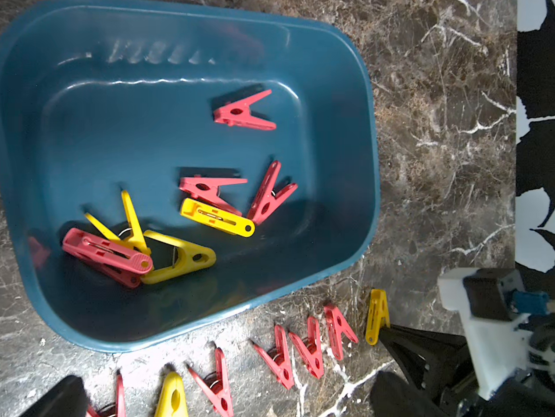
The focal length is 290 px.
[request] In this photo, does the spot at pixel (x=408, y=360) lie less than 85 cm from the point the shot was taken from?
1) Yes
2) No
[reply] 1
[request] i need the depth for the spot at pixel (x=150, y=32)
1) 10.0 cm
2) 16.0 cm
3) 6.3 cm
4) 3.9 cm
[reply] 2
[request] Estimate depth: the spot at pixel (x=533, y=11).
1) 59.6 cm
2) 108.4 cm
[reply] 1
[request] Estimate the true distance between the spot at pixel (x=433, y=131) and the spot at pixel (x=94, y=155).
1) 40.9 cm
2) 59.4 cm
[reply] 1
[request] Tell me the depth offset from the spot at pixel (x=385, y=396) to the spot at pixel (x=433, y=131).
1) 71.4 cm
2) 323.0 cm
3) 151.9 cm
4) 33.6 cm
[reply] 4
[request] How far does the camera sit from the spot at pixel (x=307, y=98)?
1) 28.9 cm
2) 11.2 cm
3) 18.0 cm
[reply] 1
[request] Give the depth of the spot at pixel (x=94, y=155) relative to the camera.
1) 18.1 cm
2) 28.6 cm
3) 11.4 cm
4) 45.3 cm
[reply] 1
